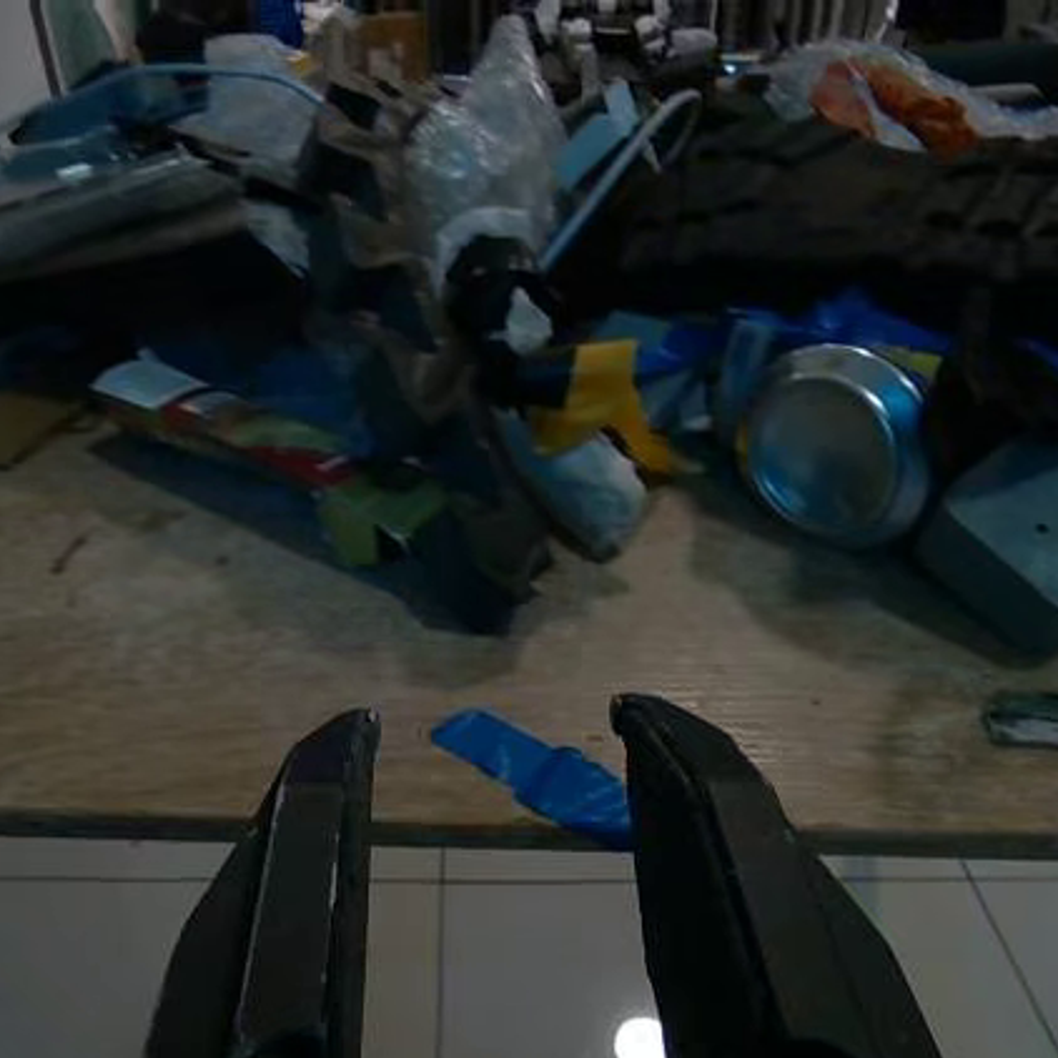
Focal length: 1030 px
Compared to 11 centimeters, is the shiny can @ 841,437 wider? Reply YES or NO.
NO
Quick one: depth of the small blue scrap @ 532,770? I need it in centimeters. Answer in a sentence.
From the lens, the small blue scrap @ 532,770 is about 24.5 centimeters away.
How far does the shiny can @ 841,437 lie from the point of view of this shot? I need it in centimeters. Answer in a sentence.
The range from the camera to the shiny can @ 841,437 is 29.9 centimeters.
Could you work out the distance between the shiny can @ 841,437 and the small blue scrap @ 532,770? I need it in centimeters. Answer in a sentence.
distance from the shiny can @ 841,437 to the small blue scrap @ 532,770 is roughly 14.1 centimeters
